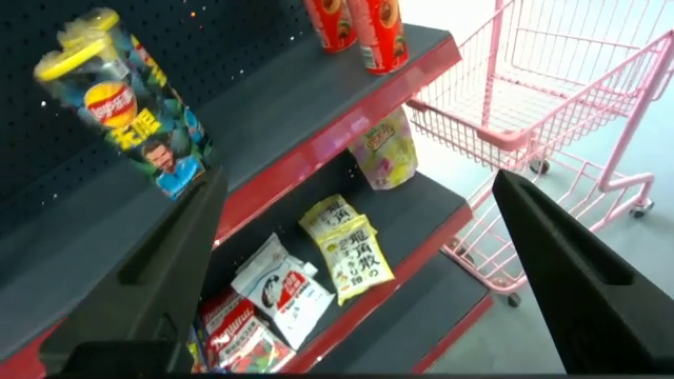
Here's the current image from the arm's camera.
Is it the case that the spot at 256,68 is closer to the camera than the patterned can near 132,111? No
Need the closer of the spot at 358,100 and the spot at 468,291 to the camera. I'd say the spot at 358,100.
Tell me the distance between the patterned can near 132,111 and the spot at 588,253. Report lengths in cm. That's roughly 38.1 centimeters.
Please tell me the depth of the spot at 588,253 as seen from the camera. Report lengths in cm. It's roughly 8.8 centimeters from the lens.
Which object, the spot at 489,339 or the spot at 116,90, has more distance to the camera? The spot at 489,339 is further away.
